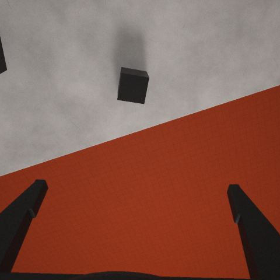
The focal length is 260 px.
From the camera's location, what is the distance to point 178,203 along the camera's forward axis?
1.38m

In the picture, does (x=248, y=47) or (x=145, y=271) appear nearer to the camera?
(x=248, y=47)

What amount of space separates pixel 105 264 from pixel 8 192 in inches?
27.83

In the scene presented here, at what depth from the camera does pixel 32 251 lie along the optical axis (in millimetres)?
1461

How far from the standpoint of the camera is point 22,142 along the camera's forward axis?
1.156 ft

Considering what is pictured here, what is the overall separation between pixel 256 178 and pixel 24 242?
1.28m

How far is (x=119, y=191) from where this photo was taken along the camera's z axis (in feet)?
4.32

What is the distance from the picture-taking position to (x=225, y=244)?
1558 millimetres

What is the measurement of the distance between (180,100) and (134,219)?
117.8 centimetres

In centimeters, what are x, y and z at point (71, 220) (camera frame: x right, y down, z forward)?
(-35.8, 42.4, 138.1)

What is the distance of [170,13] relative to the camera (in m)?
0.29

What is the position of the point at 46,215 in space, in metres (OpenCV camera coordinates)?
(-0.475, 0.390, 1.355)

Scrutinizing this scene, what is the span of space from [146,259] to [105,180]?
2.067 feet

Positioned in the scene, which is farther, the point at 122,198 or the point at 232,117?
the point at 122,198

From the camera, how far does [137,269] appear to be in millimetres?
1599

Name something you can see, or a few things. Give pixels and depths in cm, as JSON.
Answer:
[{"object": "block", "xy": [132, 85], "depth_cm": 29.4}]

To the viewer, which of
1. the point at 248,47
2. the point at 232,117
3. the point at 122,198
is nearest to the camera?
the point at 248,47

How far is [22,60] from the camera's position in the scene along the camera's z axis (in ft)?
1.00
